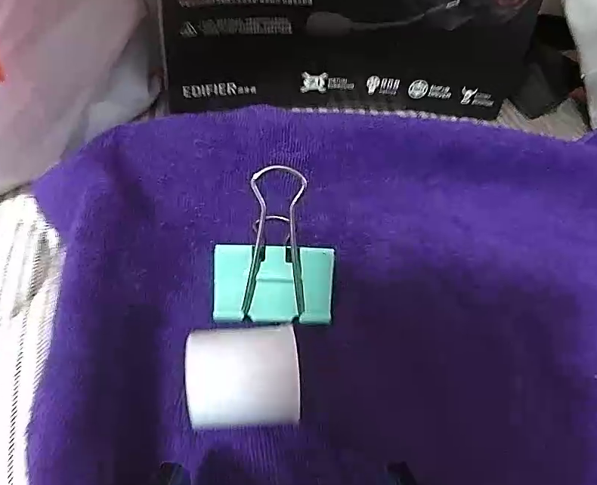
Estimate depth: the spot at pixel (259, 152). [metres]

0.194 metres.

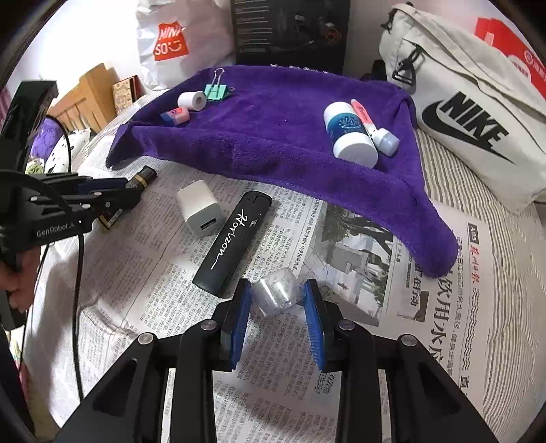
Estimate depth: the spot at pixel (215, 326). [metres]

0.076 metres.

